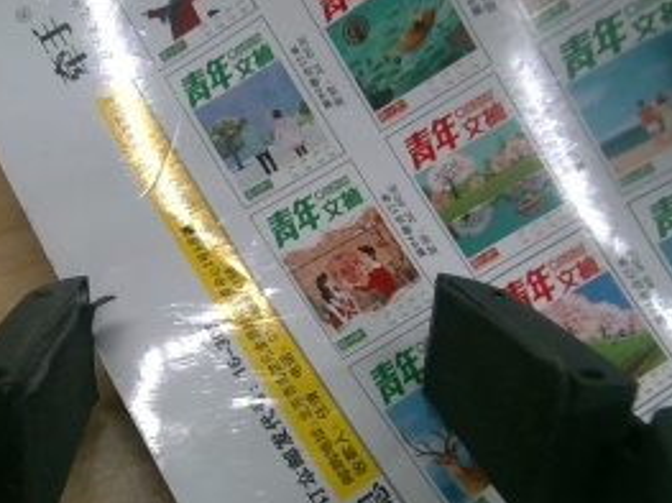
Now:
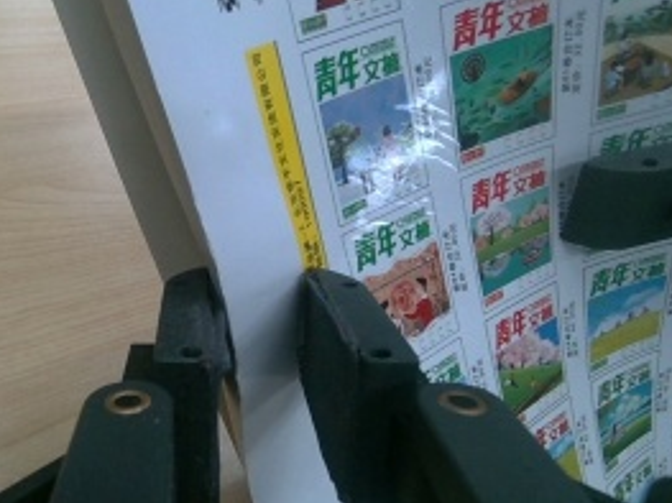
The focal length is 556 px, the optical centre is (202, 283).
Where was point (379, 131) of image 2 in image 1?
moved
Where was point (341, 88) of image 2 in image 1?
moved
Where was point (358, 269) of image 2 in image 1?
moved
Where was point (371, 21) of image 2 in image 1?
moved
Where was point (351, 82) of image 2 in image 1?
moved
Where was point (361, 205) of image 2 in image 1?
moved
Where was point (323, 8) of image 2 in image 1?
moved
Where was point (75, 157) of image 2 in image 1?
out of view
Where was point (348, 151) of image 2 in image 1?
moved
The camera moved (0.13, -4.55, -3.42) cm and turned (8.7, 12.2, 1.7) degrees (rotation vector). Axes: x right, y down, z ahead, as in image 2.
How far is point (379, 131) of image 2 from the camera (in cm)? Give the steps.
Match in image 1: it moved, so can't triangulate
Depth ≈ 10.0 cm
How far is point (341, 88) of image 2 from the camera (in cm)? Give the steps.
Match in image 1: it moved, so can't triangulate
Depth ≈ 9.5 cm
